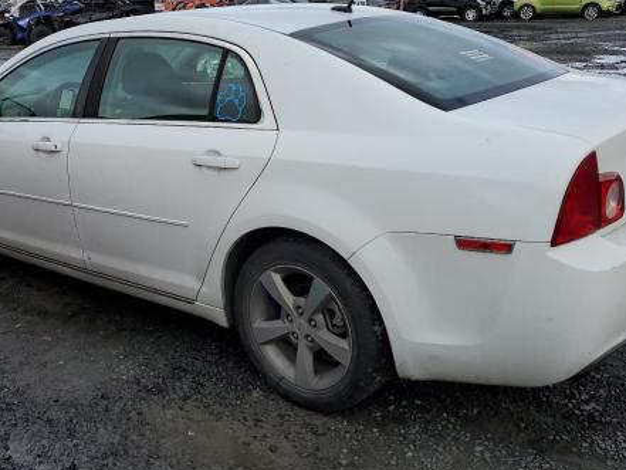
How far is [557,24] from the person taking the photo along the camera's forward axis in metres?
27.4

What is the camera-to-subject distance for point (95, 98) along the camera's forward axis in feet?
11.8

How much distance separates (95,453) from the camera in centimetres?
286

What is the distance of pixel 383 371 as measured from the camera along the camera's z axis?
285 centimetres

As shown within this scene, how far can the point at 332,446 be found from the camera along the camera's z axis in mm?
2874

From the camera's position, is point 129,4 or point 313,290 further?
point 129,4

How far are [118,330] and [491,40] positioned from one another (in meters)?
2.42

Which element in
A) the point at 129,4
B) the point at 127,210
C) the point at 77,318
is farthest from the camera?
the point at 129,4

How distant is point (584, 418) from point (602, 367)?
0.44 metres

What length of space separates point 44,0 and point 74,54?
3119 centimetres

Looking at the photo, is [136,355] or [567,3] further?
[567,3]

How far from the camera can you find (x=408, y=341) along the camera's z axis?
8.82ft

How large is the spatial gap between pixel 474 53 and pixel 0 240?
2756 mm

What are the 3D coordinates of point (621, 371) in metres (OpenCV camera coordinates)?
(1.32, 0.58, 3.32)

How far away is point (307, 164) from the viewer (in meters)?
2.81

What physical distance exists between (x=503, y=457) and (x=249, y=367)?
1.21m

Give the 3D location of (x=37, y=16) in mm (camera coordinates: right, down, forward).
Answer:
(-9871, -7834, 26716)

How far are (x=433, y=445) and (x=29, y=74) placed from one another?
284cm

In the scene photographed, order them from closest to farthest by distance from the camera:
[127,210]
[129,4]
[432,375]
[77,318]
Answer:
1. [432,375]
2. [127,210]
3. [77,318]
4. [129,4]

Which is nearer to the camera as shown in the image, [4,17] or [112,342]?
[112,342]

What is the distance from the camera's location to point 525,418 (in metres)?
3.02

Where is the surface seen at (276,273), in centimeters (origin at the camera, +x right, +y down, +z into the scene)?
(-15, 15, 298)

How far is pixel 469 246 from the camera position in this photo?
250 centimetres
